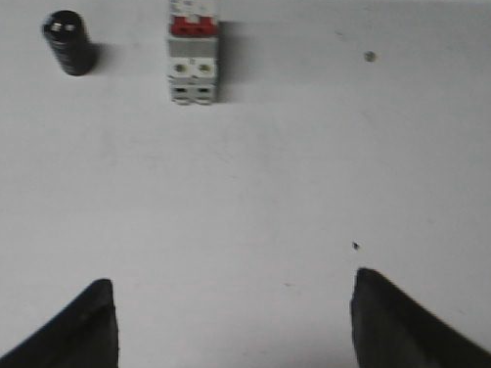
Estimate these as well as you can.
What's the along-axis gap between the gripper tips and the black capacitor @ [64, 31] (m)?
Still 0.269 meters.
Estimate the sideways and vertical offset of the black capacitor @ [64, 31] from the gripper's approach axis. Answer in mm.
Move the gripper 125 millimeters left and 48 millimeters up.
